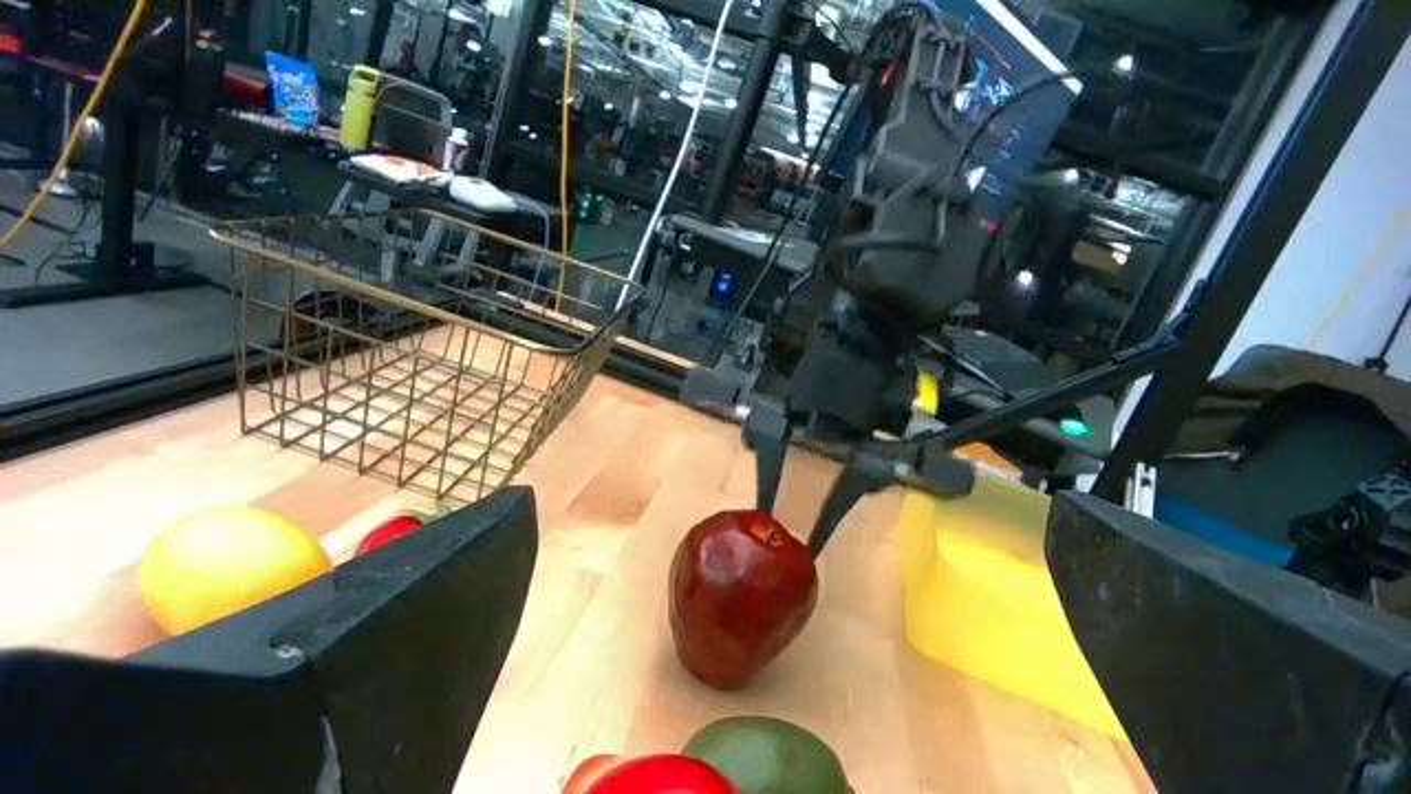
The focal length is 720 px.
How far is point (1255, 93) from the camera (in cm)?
305.4
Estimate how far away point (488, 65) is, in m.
3.35
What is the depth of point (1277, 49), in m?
3.00
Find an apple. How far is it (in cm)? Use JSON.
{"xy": [741, 596], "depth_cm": 33.5}
